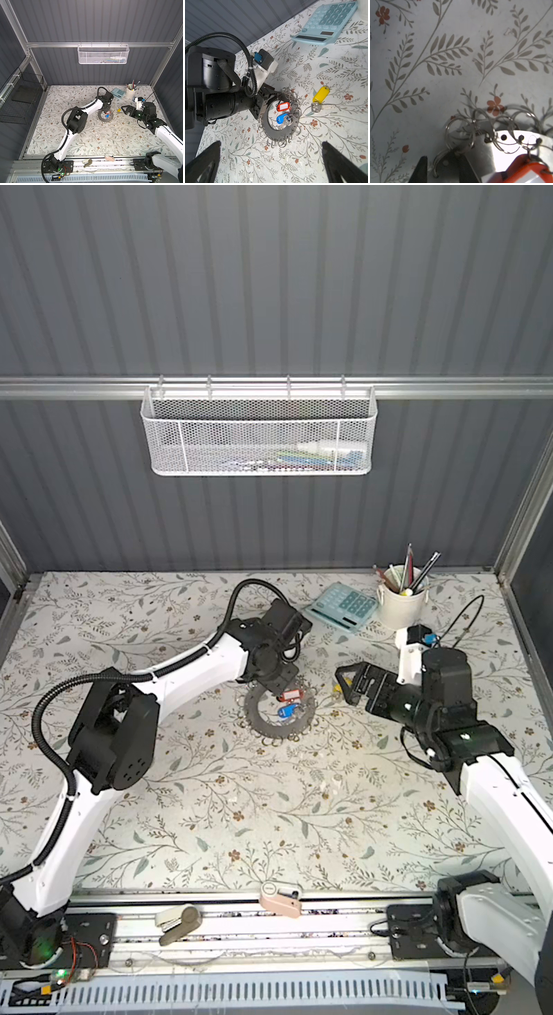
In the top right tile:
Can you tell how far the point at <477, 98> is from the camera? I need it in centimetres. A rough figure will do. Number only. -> 11
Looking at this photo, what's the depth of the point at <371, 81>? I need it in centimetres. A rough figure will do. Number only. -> 11
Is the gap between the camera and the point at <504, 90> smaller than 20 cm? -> Yes.
